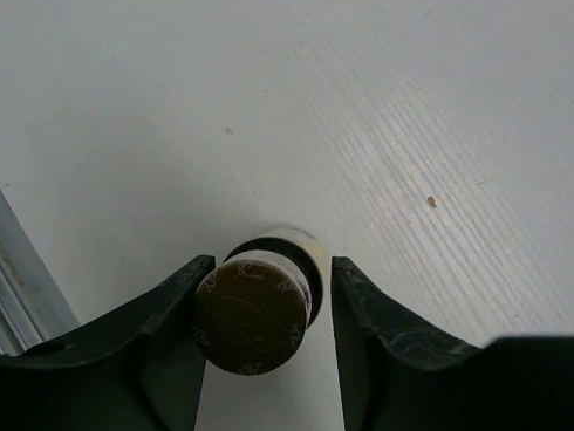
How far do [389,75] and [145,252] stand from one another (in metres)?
0.17

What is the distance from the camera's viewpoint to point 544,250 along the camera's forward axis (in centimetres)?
24.9

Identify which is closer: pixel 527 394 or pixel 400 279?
pixel 527 394

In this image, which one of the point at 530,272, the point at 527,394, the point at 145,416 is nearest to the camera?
the point at 527,394

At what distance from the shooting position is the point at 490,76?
253 mm

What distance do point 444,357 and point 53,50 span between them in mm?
281

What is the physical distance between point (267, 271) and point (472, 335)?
0.589ft

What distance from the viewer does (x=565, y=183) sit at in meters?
0.25

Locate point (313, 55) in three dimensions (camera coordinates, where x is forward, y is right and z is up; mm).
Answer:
(259, 15, 90)

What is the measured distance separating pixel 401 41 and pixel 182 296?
0.21m

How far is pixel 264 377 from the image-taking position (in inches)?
10.09

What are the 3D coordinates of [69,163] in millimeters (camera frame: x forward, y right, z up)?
(265, -126, 30)

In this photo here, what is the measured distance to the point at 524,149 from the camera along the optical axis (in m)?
0.25

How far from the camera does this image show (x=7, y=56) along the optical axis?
0.881 feet

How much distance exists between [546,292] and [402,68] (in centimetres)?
14.6

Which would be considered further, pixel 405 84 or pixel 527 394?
pixel 405 84

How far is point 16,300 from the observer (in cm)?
27.9

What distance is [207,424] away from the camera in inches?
10.13

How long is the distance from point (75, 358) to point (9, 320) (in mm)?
257

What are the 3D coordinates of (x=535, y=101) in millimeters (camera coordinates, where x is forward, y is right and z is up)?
(251, 137, 63)

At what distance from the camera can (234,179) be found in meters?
0.26

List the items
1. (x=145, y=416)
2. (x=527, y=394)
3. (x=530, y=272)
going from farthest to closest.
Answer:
(x=530, y=272) > (x=145, y=416) > (x=527, y=394)
